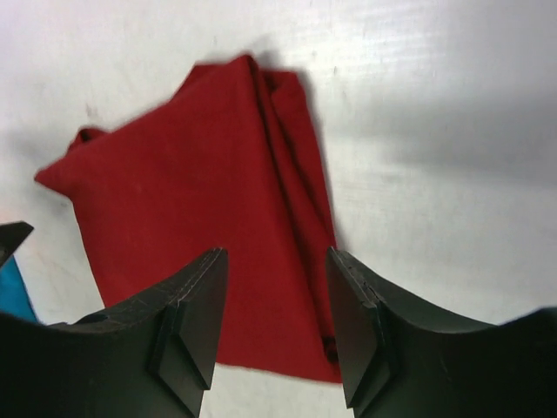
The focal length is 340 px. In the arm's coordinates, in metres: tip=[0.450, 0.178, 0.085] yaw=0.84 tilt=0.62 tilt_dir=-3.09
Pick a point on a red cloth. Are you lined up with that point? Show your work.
Red cloth: pixel (218, 169)
Spot straight below the gripper: (325, 192)
Error right in the image ≈ -0.071 m
Error up in the image ≈ 0.006 m
Image right, in the arm's axes = (cos(yaw), sin(yaw)) = (cos(0.84), sin(0.84)) = (0.667, 0.745)
Image up, in the arm's axes = (-sin(yaw), cos(yaw)) = (-0.745, 0.667)
Move = error right × image right + error up × image up = -0.071 × (0.667, 0.745) + 0.006 × (-0.745, 0.667) = (-0.052, -0.049) m
Goal = tip + move = (0.450, 0.178) + (-0.052, -0.049) = (0.398, 0.129) m
Length of the move = √((-0.052)² + (-0.049)²) = 0.071 m
Lined up (within 0.02 m)? 0.071 ≥ 0.02, so no
